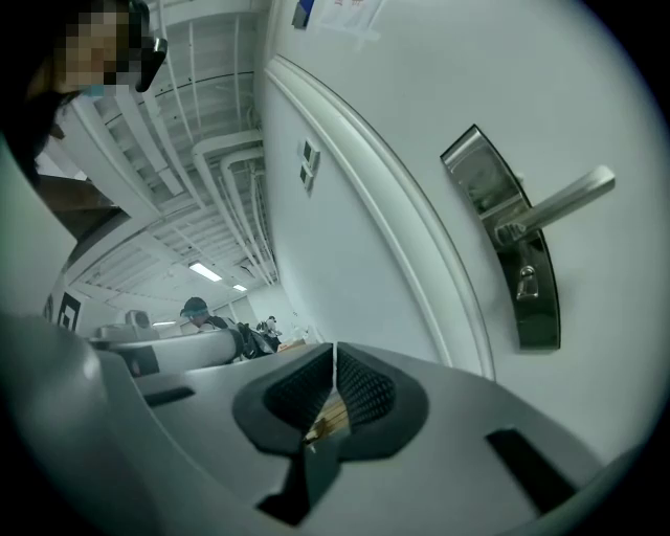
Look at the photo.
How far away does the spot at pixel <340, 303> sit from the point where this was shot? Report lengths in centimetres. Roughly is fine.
about 80 centimetres
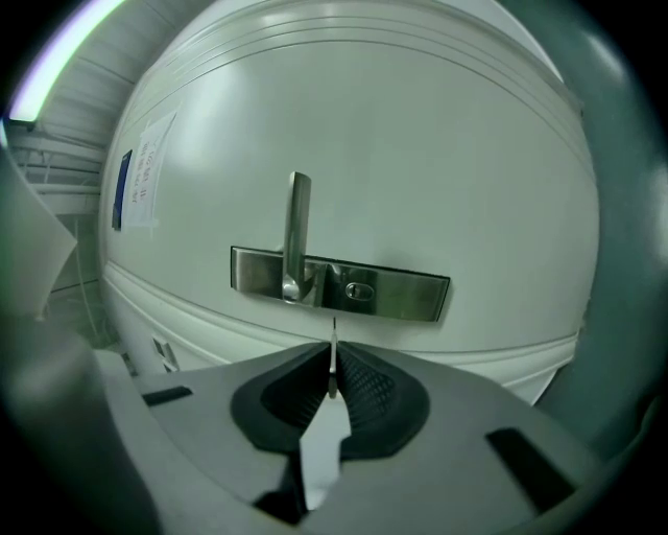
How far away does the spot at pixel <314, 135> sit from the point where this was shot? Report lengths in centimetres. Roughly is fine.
about 18 centimetres
